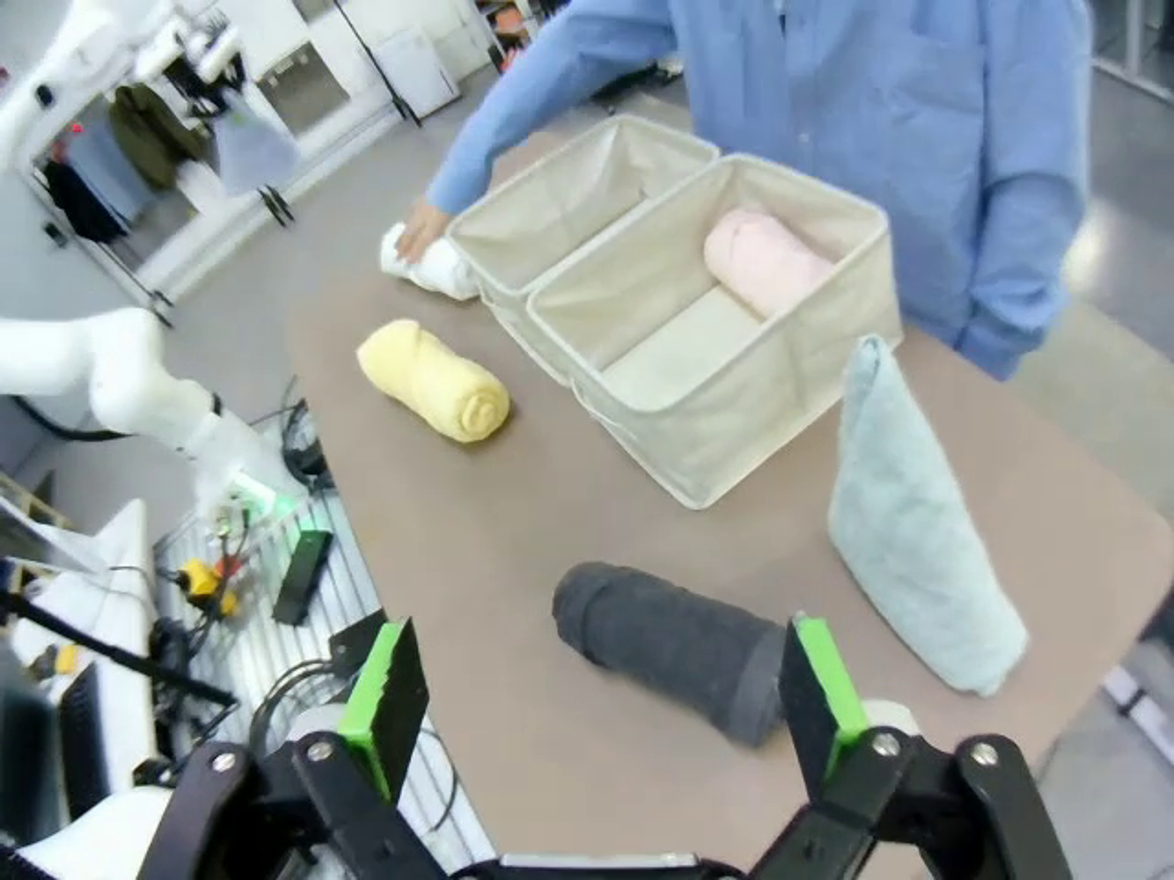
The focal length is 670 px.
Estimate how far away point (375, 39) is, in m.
3.399
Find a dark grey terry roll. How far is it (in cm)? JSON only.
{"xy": [670, 646], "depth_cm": 45.2}
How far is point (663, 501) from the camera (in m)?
0.605
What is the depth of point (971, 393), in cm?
54.0
